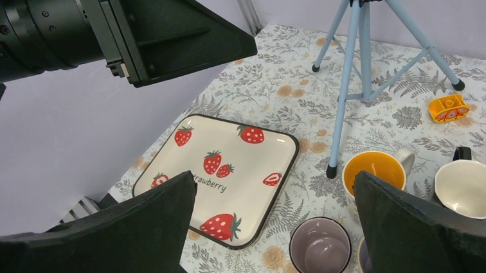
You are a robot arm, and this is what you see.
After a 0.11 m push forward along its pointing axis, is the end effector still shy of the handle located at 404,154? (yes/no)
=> yes
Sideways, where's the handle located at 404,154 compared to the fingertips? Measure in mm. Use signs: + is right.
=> +192
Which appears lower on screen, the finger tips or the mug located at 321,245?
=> the mug located at 321,245
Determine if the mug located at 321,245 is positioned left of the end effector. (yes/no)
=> no
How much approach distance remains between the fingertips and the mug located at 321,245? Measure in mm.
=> 86
